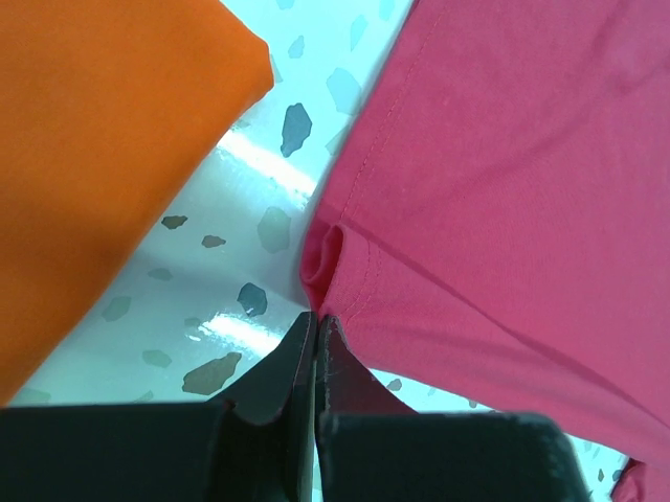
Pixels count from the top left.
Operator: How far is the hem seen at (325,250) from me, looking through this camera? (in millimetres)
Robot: 178 mm or so.
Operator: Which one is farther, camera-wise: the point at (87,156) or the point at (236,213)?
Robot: It's the point at (236,213).
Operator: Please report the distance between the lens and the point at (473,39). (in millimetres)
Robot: Roughly 191 mm.
